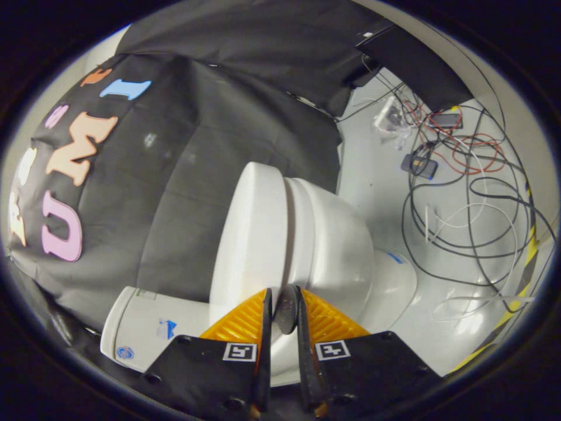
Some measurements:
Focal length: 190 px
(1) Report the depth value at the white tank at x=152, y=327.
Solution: Approximately 28.6cm.
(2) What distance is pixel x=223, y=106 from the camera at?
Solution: Approximately 69.5cm.
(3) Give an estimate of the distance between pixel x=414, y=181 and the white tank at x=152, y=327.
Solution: ~80.9cm
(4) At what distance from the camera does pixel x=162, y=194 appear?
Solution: Estimated at 59.3cm.
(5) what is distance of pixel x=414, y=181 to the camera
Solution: Around 43.8cm.
